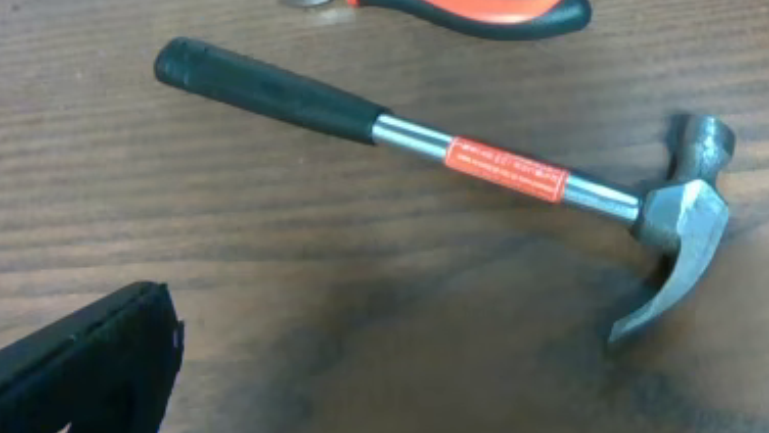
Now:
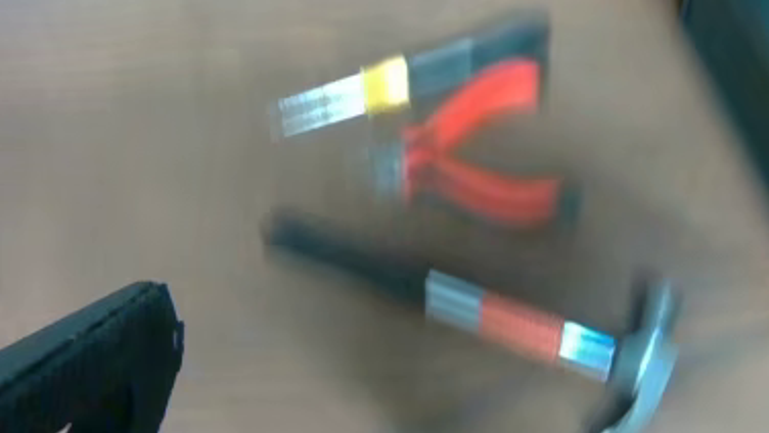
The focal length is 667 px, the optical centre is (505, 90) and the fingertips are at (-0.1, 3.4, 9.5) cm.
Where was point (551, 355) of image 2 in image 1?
[551, 212]
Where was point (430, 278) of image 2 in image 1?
[379, 124]
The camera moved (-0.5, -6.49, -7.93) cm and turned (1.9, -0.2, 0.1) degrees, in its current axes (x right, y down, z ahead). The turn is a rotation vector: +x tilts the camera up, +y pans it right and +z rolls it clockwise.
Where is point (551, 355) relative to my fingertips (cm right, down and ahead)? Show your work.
Match in image 1: (551, 212)
Lens distortion: small
Without the rotation = (551, 212) rotated by (-1.9, 0.2, -0.1) degrees = (554, 235)
Shift in y = 235 - 355 = -120 px
Pixels from centre = 235 - 90 = 145 px
Depth = (focal length * move down - pixels from centre * move ahead) / shift = (667 * (-6.49) - 145 * (-7.93)) / (-120) = (-4328.83 - (-1149.85)) / (-120) = -3178.98 / (-120) = 26.5 cm
Right of the camera = (x - centre x) * depth / focal length = (551 - 505) * 26.5 / 667 = 1.8 cm
Down from the camera = (y - centre y) * depth / focal length = (355 - 90) * 26.5 / 667 = 10.5 cm
Offset = (right, down, depth) - fingertips = (1.8, 10.5, 26.5) - (-0.1, 3.4, 9.5) = (1.9, 7.1, 17.0) cm
If I closed now, would that point be between the fingertips? no
